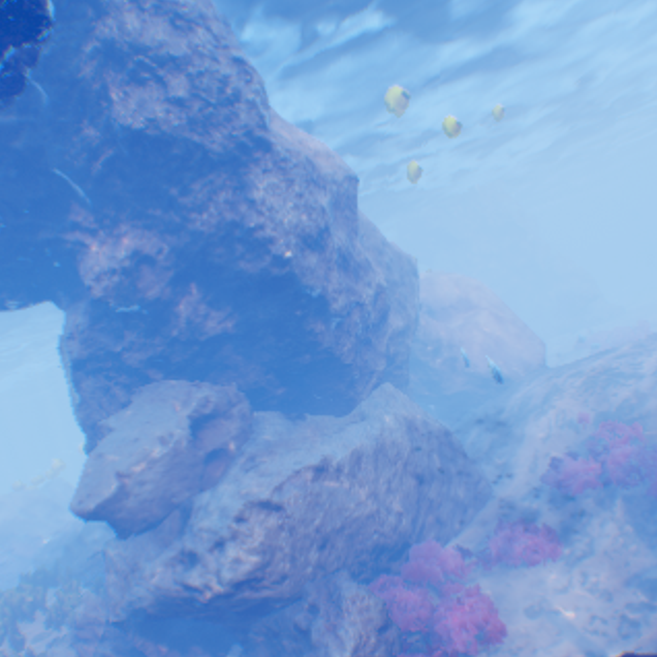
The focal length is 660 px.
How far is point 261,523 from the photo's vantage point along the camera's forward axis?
10766mm

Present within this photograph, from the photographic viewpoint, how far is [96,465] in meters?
12.0

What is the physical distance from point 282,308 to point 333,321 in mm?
1211

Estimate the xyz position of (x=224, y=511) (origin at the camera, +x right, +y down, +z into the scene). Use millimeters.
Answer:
(-1699, 3059, 10840)

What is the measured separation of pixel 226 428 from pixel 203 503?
237cm

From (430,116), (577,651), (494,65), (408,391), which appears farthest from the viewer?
(430,116)

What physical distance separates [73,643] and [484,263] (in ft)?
142

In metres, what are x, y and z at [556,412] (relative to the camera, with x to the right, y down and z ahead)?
(5.90, 2.20, 16.58)

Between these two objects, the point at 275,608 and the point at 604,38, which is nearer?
the point at 275,608

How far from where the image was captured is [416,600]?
36.9 feet

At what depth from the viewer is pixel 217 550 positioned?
1060 cm

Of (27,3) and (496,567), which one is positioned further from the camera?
(496,567)

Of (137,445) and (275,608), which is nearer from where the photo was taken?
(275,608)

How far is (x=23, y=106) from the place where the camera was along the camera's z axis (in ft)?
38.4

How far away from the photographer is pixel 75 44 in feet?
37.1

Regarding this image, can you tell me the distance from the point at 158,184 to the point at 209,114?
1601mm

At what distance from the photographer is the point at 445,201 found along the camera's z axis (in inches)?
2073

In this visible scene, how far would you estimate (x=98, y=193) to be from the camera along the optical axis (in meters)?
12.7

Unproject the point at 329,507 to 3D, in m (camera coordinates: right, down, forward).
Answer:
(0.04, 3.25, 11.70)

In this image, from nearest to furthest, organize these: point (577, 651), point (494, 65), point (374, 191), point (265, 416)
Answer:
point (577, 651) < point (265, 416) < point (494, 65) < point (374, 191)

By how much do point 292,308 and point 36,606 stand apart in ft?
31.3

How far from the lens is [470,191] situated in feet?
170

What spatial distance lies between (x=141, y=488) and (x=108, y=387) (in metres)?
3.15
